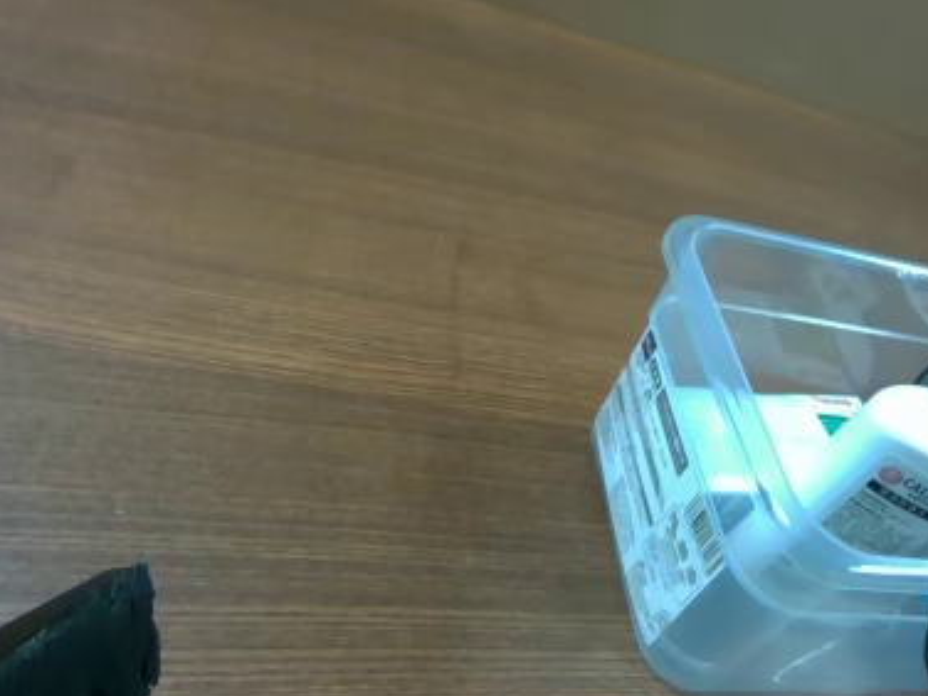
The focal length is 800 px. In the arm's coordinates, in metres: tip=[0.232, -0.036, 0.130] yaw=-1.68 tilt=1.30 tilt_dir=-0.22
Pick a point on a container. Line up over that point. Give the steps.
Container: at (788, 314)
Going straight down, the gripper lands: below the image
Gap right in the image ≈ 0.125 m
Gap up in the image ≈ 0.178 m
Image right, in the arm's axes = (cos(yaw), sin(yaw)) = (cos(-1.68), sin(-1.68)) = (-0.109, -0.994)
Image up, in the arm's axes = (-sin(yaw), cos(yaw)) = (0.994, -0.109)
Move = gap right * image right + gap up * image up = 0.125 * (-0.109, -0.994) + 0.178 * (0.994, -0.109) = (0.163, -0.144) m
Target = tip + move = (0.232, -0.036) + (0.163, -0.144) = (0.395, -0.180) m
Distance to move = sqrt(0.163^2 + (-0.144)^2) = 0.217 m
Lined up to begin with (within 0.02 m)? 0.217 >= 0.02, so no
